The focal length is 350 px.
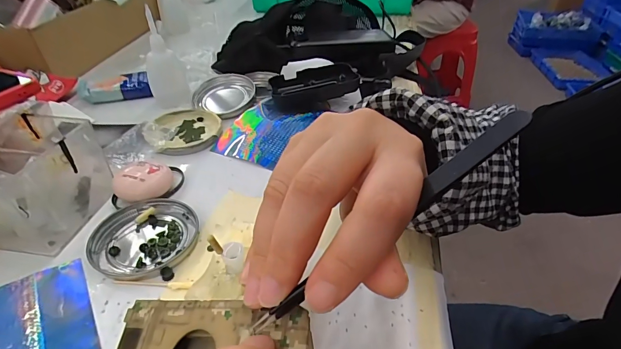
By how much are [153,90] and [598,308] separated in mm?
760

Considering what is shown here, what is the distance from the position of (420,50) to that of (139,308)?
52.3cm

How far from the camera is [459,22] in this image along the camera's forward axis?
5.597ft

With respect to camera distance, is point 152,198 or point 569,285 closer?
point 152,198

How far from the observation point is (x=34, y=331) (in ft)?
0.747

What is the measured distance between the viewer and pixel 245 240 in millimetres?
247

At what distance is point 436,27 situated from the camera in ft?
5.397

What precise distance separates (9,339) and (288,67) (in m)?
0.384

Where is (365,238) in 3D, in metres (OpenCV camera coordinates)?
(0.019, 0.022, 0.118)

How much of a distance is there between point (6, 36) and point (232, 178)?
0.349 meters

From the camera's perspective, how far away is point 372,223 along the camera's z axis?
0.382ft

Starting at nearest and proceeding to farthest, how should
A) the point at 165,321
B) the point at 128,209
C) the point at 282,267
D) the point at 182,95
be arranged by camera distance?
1. the point at 282,267
2. the point at 165,321
3. the point at 128,209
4. the point at 182,95

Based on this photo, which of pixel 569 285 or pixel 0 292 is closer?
pixel 0 292

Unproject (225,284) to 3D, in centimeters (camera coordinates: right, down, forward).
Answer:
(-5.2, 6.9, 21.9)

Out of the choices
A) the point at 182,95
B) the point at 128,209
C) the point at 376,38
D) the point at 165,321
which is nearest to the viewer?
the point at 165,321

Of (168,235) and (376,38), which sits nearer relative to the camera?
(168,235)

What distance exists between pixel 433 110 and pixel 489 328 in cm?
33.9

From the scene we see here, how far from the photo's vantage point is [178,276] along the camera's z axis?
0.862ft

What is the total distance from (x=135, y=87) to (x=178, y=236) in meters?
0.272

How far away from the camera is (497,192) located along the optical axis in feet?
0.970

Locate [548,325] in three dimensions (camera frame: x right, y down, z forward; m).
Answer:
(0.286, 0.181, 0.399)

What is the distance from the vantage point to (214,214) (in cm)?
31.0

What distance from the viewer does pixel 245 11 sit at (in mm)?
922
